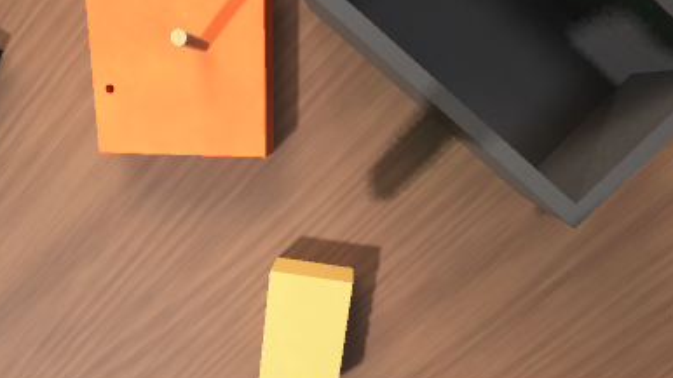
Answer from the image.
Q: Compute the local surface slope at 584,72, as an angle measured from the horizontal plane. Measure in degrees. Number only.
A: 0
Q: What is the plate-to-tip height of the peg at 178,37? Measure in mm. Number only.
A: 26
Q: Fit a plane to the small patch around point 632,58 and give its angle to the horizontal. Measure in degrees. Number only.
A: 90
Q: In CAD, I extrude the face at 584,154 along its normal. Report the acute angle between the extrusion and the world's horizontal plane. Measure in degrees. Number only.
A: 0
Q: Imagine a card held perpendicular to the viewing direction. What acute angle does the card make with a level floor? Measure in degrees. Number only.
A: 11
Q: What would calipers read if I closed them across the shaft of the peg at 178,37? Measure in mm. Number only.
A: 6
